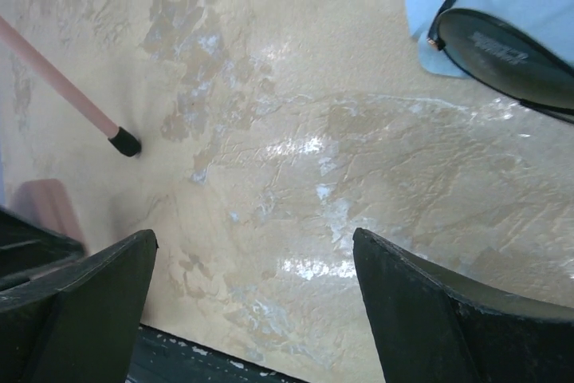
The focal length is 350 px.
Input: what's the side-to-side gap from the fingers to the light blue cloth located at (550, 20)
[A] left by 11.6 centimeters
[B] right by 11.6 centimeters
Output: B
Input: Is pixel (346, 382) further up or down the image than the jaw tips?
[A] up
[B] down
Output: B
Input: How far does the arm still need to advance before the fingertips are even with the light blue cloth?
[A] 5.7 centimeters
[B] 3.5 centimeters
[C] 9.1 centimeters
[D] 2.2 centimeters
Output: A
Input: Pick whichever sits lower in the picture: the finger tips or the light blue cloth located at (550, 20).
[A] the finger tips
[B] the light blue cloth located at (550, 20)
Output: A
